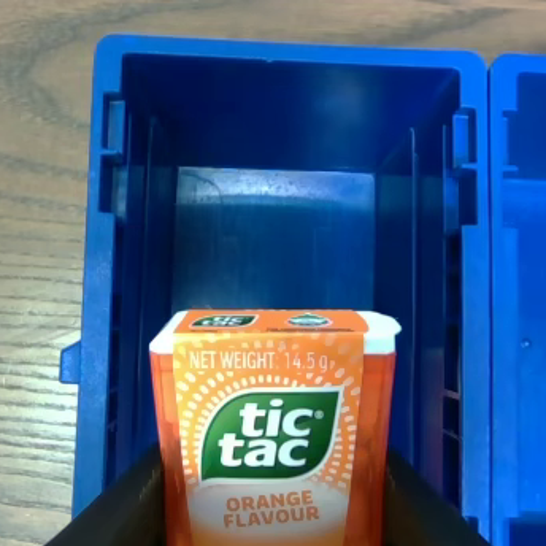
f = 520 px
(1) How far off is the orange plastic candy box at [275, 429] from the hand's fingertips? No need to be exact. Use a full sentence.
Solution: From the fingertips, the distance to the orange plastic candy box at [275, 429] comes to 2 cm.
(2) Along the approach axis only, how far from the fingertips to the moulded plastic tray at [291, 62]? No need to be exact. Use a full sentence.
Solution: The approach-axis offset between the TCP and the moulded plastic tray at [291, 62] is 7 cm.
(3) Which direction and how far sideways to align the fingertips with the blue tray at [119, 238]? No need to be exact. Use a full sentence.
Solution: The horizontal offset in the image from the tool tip to the blue tray at [119, 238] is 4 cm left.
(4) Alignment to the moulded plastic tray at [291, 62], two components please: lateral and vertical. No need to be exact. Use a full sentence.
Solution: The sideways and vertical offset from the gripper's axis to the moulded plastic tray at [291, 62] is 0 cm right and 7 cm up.
(5) How far ahead along the tool axis is the blue tray at [119, 238] from the TCP? No need to be exact. Use a full sentence.
Solution: Along the gripper's pointing direction, the blue tray at [119, 238] lies ahead of the fingertips by 5 cm.
